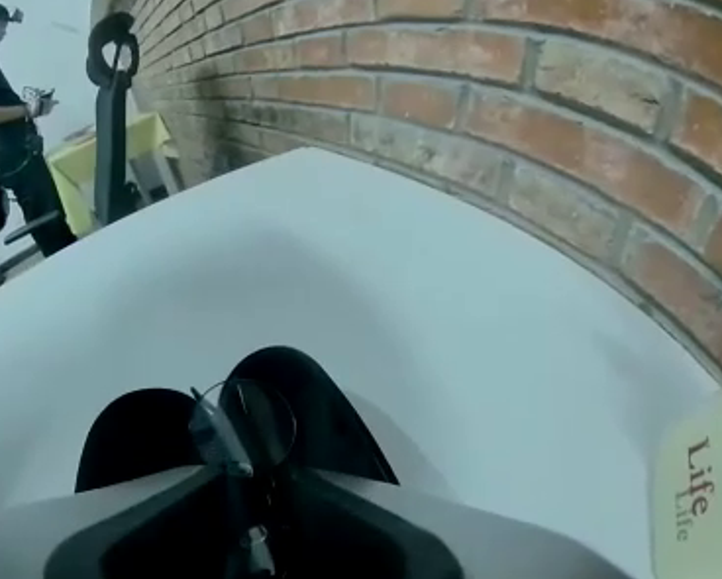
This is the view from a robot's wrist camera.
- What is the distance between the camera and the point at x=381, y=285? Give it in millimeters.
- 253 millimeters
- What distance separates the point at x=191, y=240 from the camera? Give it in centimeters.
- 29 centimeters
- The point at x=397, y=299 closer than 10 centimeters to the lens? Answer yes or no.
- No
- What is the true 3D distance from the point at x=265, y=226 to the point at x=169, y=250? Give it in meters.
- 0.11 meters
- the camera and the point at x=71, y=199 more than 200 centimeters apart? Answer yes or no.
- No
